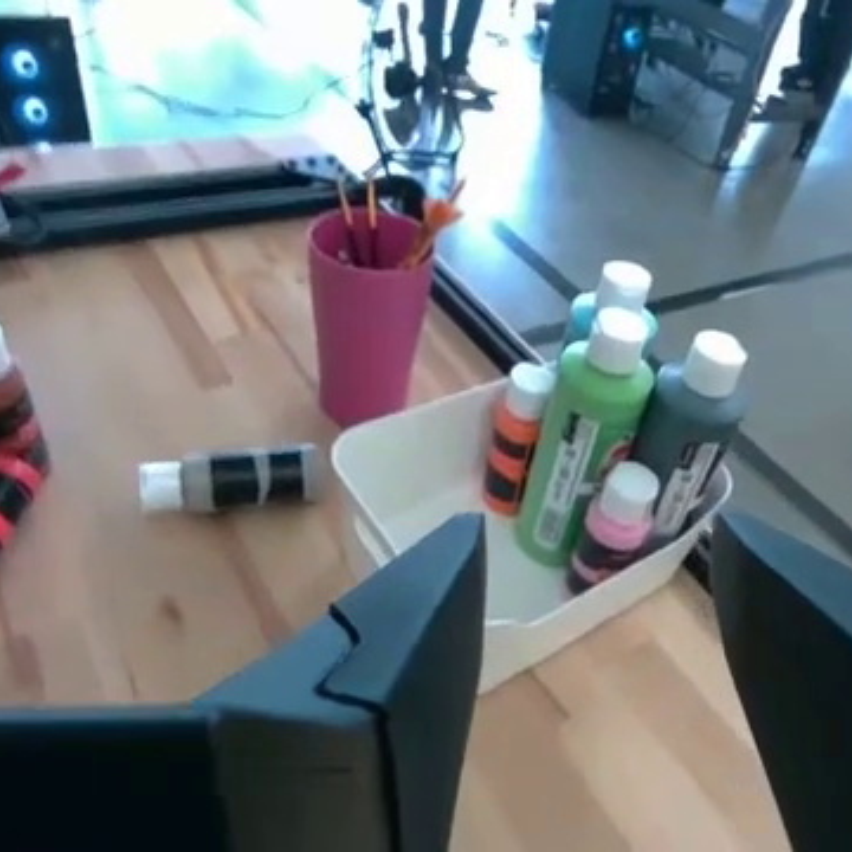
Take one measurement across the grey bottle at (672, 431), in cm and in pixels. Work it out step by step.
Real size ~ 4.5 cm
Endpoints: (644, 417), (723, 456)
Size in the image = sqrt((723 - 644)**2 + (456 - 417)**2) = 88 px
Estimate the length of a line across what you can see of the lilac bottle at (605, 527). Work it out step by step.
Real size ~ 3.3 cm
Endpoints: (585, 517), (642, 546)
Size in the image = sqrt((642 - 585)**2 + (546 - 517)**2) = 64 px
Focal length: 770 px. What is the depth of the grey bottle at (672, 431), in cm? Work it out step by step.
Distance = focal length * real size / size in the image = 770 * 4.5 / 88 = 39.4 cm
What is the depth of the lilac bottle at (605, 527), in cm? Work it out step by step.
Distance = focal length * real size / size in the image = 770 * 3.3 / 64 = 39.7 cm
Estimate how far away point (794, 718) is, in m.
0.085
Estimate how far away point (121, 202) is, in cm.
66.1
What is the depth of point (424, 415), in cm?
43.6
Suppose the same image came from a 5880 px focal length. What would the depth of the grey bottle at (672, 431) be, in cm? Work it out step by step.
Distance = focal length * real size / size in the image = 5880 * 4.5 / 88 = 300.7 cm
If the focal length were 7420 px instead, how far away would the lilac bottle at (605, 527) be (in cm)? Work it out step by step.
Distance = focal length * real size / size in the image = 7420 * 3.3 / 64 = 382.6 cm
